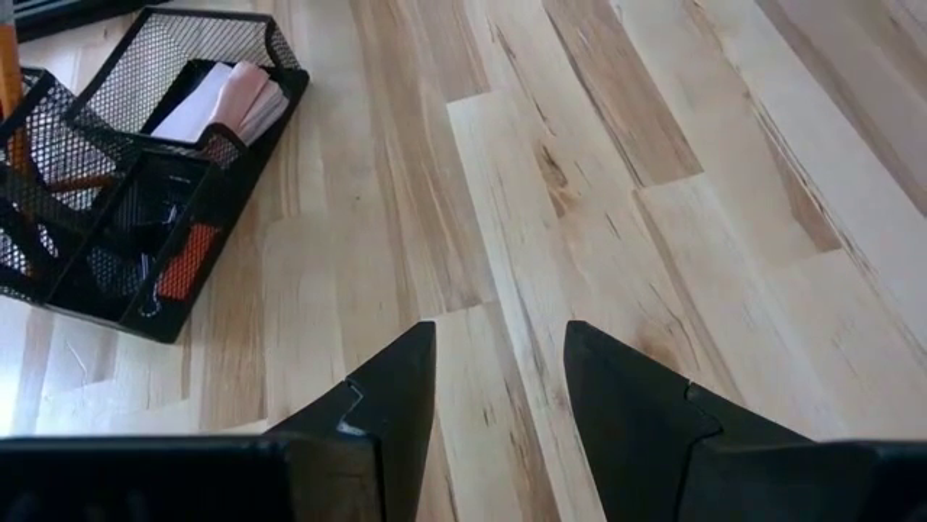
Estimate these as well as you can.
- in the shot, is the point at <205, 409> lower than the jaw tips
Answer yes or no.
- Yes
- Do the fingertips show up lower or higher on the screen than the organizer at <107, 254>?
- Lower
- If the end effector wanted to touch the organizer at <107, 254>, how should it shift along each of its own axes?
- 22.3 centimeters left, 3.2 centimeters down and 16.3 centimeters forward
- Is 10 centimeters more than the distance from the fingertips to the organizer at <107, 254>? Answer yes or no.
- No
